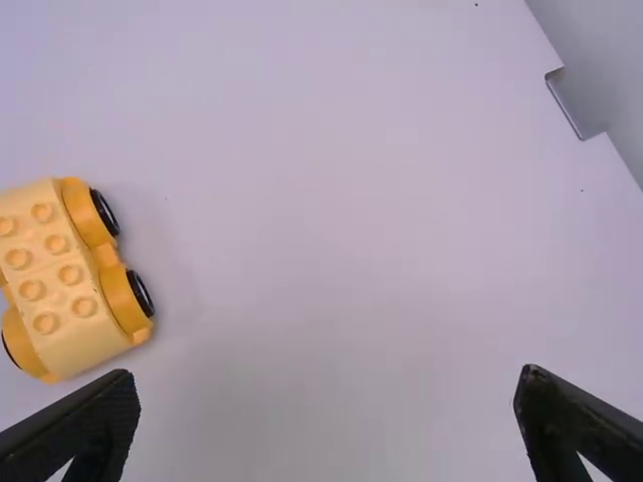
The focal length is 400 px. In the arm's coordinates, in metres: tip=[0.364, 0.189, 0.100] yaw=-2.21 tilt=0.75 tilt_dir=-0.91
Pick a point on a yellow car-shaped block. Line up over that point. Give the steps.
Yellow car-shaped block: pixel (81, 308)
Going straight down, the gripper lands at: (267, 368)
Error right in the picture ≈ -0.088 m
Error up in the picture ≈ 0.028 m
Picture right, in the arm's axes = (cos(yaw), sin(yaw)) = (cos(-2.21), sin(-2.21)) = (-0.597, -0.803)
Picture up, in the arm's axes = (-sin(yaw), cos(yaw)) = (0.803, -0.597)
Move = error right × picture right + error up × picture up = -0.088 × (-0.597, -0.803) + 0.028 × (0.803, -0.597) = (0.075, 0.054) m
Goal = tip + move = (0.364, 0.189) + (0.075, 0.054) = (0.439, 0.243) m
Distance to move = √(0.075² + 0.054²) = 0.092 m
Lined up before moving (within 0.02 m)? 0.092 ≥ 0.02, so no
